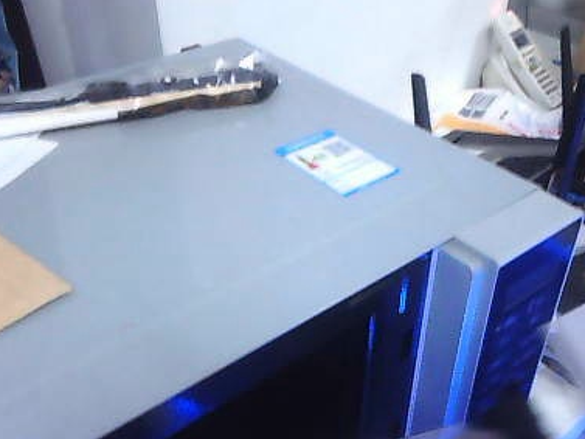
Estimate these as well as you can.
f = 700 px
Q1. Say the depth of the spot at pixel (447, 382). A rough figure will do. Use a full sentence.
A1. From the lens, the spot at pixel (447, 382) is about 39 cm away.

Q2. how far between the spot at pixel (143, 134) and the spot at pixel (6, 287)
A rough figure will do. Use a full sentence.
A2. The real-world distance between the spot at pixel (143, 134) and the spot at pixel (6, 287) is approximately 15 cm.

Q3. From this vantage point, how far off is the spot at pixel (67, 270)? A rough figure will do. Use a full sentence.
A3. From where the picture was taken, the spot at pixel (67, 270) is about 33 cm away.

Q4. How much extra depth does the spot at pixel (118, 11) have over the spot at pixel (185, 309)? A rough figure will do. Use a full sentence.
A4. The depth offset of the spot at pixel (118, 11) relative to the spot at pixel (185, 309) is 41 cm.

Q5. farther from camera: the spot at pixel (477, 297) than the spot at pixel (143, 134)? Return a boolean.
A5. false

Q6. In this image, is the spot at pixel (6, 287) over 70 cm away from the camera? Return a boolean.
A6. false

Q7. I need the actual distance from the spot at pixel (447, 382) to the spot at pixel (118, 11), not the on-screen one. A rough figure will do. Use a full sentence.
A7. A straight line from the spot at pixel (447, 382) to the spot at pixel (118, 11) would be 51 cm long.

